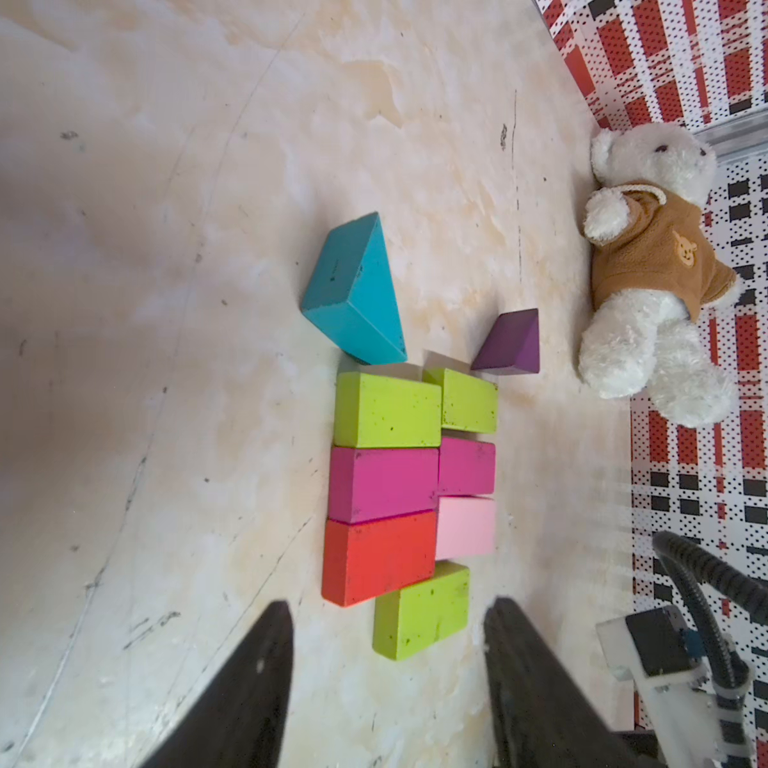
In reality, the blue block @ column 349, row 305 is 1.5 in wide.
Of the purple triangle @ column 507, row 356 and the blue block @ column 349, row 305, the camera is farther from the purple triangle.
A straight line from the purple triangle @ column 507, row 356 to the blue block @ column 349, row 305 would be 5.5 in long.
